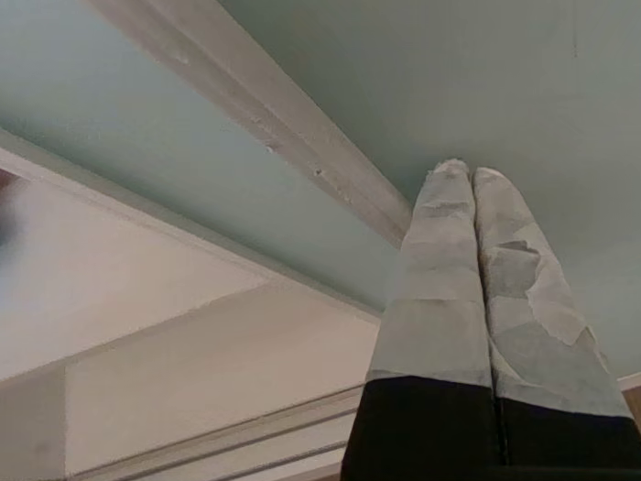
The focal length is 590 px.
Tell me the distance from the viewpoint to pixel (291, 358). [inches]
36.6 inches.

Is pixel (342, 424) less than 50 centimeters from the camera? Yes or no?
No.

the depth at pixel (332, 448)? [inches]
34.1 inches.

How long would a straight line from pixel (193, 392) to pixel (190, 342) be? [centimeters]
8.2 centimeters.

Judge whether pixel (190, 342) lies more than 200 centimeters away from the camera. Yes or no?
No.

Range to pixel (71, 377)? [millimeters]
1097 millimeters.

